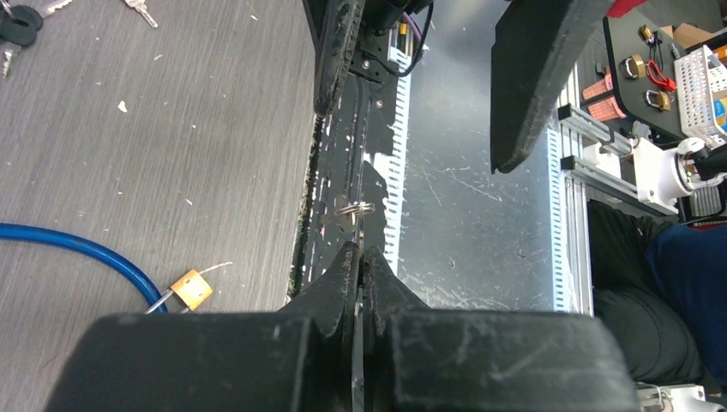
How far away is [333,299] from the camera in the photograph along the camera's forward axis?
88 mm

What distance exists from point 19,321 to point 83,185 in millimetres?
115

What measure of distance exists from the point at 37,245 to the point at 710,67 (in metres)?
1.712

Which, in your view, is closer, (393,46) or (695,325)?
(393,46)

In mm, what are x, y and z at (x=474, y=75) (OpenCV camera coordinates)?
(191, -227, 634)

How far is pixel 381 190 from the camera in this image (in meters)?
0.483

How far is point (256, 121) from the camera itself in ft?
1.358

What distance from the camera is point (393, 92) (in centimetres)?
52.7

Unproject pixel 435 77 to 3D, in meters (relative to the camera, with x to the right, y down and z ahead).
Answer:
(0.114, -0.205, 0.581)

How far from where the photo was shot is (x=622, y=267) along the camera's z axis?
0.876 m

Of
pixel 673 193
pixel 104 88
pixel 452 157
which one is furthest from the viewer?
pixel 673 193

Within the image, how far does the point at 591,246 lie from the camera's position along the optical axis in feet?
2.837

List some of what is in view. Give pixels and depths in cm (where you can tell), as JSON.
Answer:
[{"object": "small silver key", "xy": [353, 209]}, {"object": "padlock", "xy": [191, 289], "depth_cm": 33.7}]

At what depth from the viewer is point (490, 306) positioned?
549mm

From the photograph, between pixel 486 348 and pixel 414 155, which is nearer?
pixel 486 348

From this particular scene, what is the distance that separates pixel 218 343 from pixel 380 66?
52.8cm

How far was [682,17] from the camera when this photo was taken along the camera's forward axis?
12.637 feet

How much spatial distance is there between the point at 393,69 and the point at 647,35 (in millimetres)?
1107
